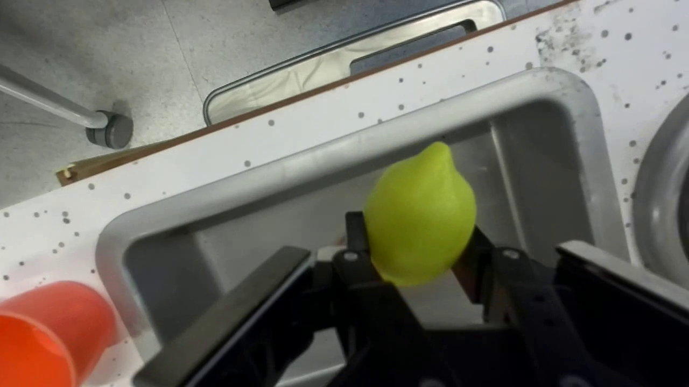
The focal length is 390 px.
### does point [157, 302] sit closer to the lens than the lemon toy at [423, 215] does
Nope

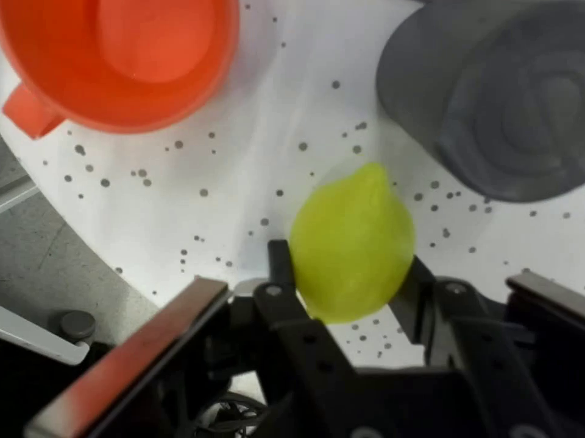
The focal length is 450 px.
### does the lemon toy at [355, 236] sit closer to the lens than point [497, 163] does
Nope

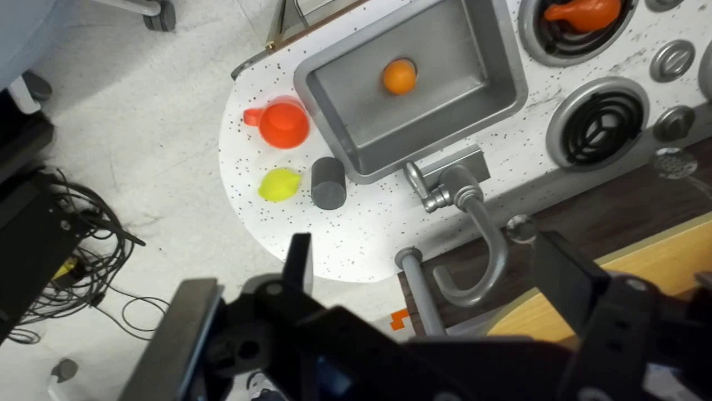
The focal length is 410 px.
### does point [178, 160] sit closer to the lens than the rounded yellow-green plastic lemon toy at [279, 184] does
Nope

